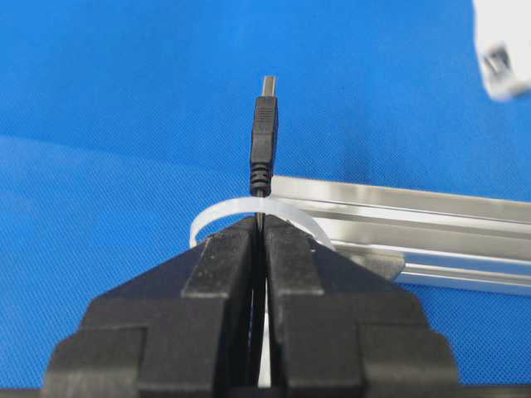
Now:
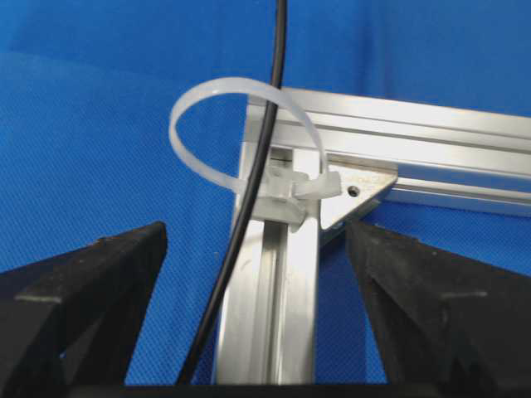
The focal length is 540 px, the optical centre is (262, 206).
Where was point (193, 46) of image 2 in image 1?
[206, 132]
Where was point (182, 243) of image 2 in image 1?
hidden
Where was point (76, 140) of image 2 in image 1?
[98, 227]
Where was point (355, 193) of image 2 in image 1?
hidden
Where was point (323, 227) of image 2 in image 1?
hidden
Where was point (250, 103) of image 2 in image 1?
hidden
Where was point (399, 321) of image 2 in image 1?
on the gripper
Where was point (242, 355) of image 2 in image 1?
out of view
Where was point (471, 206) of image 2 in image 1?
[475, 286]
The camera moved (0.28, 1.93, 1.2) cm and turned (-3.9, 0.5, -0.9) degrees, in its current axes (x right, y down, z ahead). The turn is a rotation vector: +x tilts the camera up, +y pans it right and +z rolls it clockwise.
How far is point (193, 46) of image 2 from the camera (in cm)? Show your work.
In image 1: (206, 132)
Lens distortion: small
With the camera's turn undone = (206, 132) rotated by (3.9, -0.5, 0.9) degrees = (202, 93)
Disparity in y = 93 - 46 = 47 px
Pixels from centre = 93 - 206 = -113 px
Depth = (focal length × move down - pixels from centre × move ahead) / disparity = (540 × 1.93 - (-113) × 1.2) / 47 = (1042.2 - (-135.6)) / 47 = 1177.8 / 47 = 25.1 cm
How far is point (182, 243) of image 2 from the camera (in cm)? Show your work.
In image 1: hidden, so can't triangulate
Depth by eye ≈ 20.1 cm
